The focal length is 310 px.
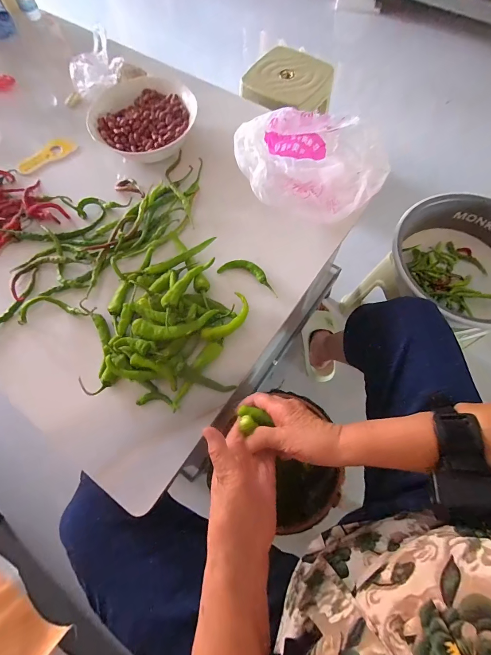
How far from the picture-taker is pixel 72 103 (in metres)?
0.677

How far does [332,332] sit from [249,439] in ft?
2.125

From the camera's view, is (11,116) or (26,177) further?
(11,116)

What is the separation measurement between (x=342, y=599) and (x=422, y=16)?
2457 millimetres

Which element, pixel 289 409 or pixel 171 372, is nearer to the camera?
pixel 289 409

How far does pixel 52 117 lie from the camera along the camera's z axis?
0.903 meters

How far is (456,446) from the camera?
0.966 ft

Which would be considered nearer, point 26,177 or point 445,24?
point 26,177

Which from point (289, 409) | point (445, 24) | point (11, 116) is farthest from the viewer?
point (445, 24)

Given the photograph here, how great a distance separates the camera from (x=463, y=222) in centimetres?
72.4

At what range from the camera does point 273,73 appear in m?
1.043

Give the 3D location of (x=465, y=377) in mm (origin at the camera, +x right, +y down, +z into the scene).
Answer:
(330, 75, 464)

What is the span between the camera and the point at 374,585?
24.8cm

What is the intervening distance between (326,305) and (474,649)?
925 millimetres

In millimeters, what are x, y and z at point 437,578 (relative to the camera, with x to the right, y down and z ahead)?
(138, 181, 223)

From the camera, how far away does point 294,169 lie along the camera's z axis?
1.827 feet

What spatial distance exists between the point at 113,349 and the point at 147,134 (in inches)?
16.04

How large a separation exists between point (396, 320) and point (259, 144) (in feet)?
1.228

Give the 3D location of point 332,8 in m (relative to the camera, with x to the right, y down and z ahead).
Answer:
(0.494, -1.822, 1.764)

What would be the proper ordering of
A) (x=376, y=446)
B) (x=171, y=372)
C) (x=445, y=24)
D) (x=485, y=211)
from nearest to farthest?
(x=376, y=446) < (x=171, y=372) < (x=485, y=211) < (x=445, y=24)

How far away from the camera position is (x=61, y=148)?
2.007 feet

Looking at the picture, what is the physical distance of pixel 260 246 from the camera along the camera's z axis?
1.831ft

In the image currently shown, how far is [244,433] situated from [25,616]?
0.575 meters
